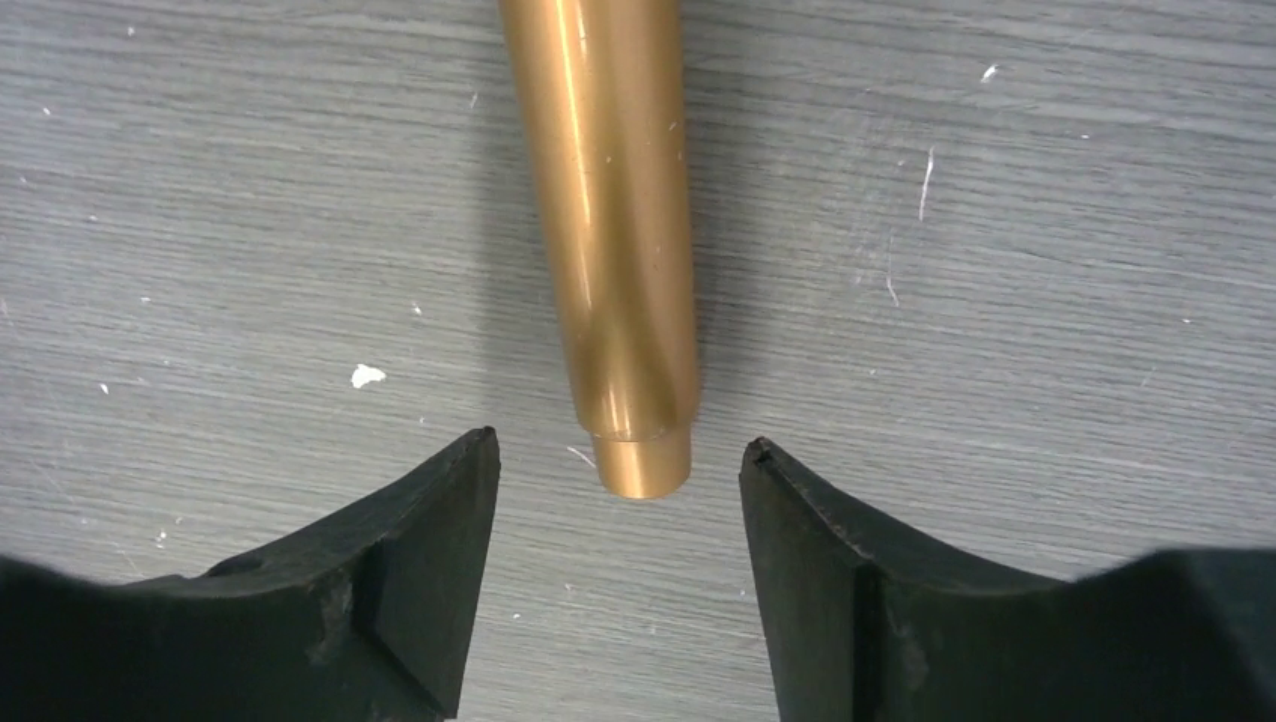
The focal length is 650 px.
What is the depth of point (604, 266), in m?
0.135
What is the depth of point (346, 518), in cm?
9.4
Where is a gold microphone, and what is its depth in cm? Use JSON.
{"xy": [611, 226], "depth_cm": 13.1}
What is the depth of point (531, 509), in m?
0.200
